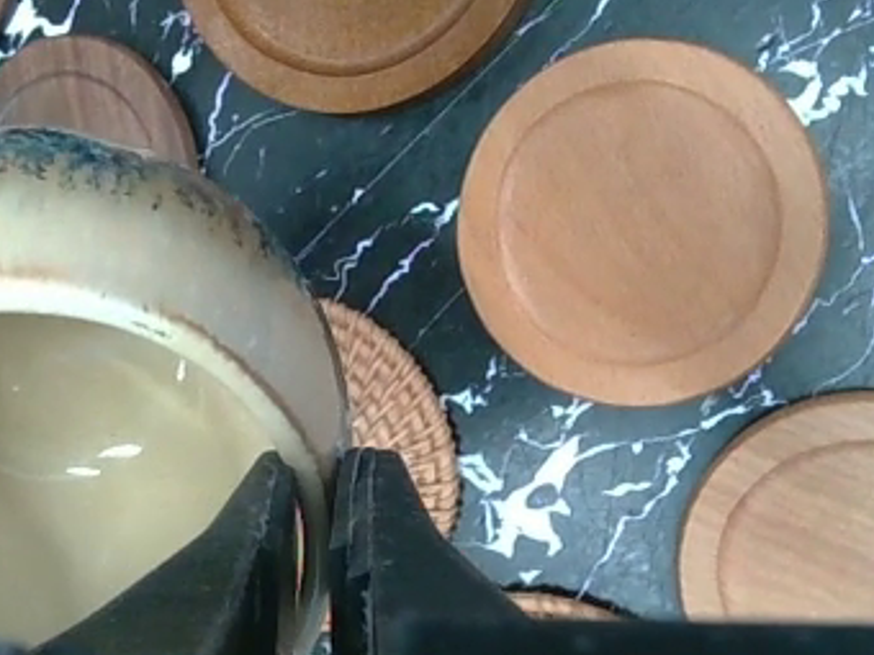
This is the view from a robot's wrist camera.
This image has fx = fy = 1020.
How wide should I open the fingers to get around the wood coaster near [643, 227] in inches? ~3.4 inches.
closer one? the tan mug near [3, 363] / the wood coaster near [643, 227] The tan mug.
